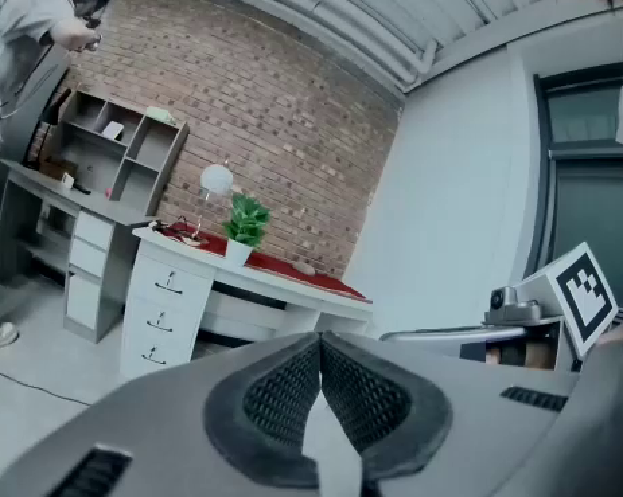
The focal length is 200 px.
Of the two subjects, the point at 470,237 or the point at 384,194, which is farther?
the point at 384,194

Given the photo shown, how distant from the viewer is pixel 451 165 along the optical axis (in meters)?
1.030

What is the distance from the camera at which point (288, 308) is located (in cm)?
132.1

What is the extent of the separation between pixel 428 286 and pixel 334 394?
1.069 metres

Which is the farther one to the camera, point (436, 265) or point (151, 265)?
point (436, 265)

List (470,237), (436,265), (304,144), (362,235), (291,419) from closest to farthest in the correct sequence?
1. (291,419)
2. (470,237)
3. (436,265)
4. (304,144)
5. (362,235)

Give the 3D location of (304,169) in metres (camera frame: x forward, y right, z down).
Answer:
(1.392, -0.050, -0.564)

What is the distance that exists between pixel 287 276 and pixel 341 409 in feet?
2.910

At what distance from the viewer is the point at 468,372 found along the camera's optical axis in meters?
0.057

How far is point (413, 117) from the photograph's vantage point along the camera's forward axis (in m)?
1.445

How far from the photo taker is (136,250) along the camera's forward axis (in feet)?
3.454

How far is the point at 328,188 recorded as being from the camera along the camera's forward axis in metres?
1.480

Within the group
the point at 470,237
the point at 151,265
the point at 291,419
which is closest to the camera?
the point at 291,419

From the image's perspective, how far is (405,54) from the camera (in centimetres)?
103.2

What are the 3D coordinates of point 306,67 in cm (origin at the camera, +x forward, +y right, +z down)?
(123.3, -5.1, -139.2)

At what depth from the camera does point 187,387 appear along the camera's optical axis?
0.056 m

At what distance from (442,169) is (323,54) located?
4.369 feet

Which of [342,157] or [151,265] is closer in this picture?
[151,265]

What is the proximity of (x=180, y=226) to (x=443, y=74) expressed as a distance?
7.712 feet

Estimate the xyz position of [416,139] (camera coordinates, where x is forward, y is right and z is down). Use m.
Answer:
(1.355, 0.825, -0.856)

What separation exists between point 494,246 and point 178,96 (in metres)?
1.988

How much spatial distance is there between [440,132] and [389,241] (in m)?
0.874

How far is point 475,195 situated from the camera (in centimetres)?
85.9
